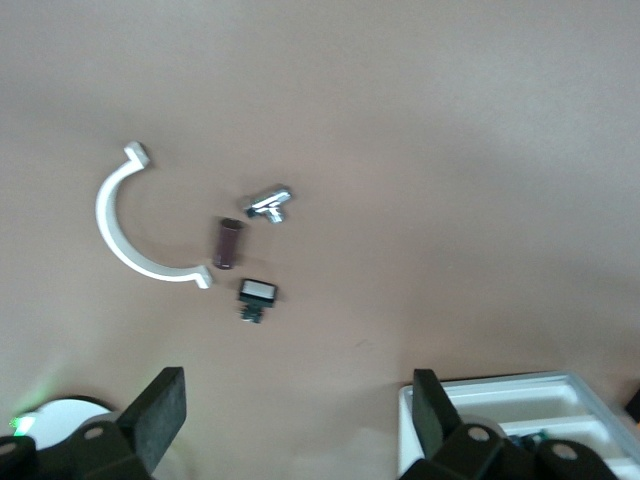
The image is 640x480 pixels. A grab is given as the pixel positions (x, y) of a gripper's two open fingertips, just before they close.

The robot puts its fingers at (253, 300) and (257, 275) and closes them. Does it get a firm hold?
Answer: Yes

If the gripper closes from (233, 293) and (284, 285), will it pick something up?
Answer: Yes

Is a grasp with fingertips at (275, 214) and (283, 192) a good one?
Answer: No

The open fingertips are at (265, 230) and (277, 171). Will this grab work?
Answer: Yes

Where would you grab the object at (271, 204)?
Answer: [[269, 178], [274, 228]]

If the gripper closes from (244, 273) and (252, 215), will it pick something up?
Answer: No

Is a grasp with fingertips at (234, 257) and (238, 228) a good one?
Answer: No

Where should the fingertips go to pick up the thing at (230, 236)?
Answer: [[212, 238], [246, 245]]

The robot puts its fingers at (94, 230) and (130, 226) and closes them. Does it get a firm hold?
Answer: Yes

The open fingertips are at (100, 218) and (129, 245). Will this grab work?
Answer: No

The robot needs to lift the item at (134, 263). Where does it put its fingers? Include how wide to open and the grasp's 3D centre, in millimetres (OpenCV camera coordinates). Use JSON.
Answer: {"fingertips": [[101, 240], [129, 223]], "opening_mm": 47, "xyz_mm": [-267, -16, 495]}

